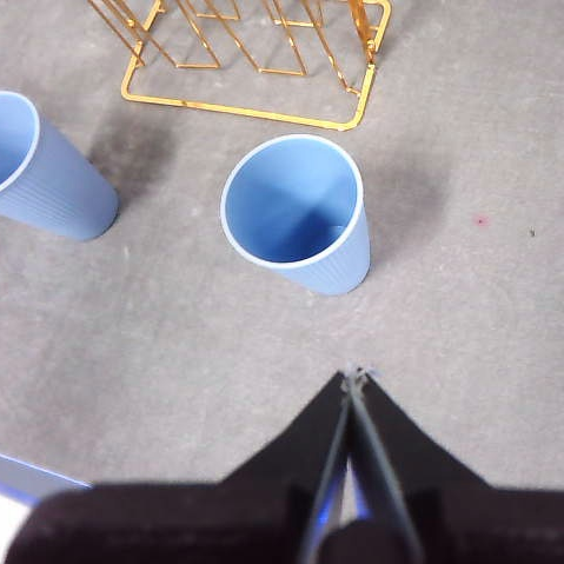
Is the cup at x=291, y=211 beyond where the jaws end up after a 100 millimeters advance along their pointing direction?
yes
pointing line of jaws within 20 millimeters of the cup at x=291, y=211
no
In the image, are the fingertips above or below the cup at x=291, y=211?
below
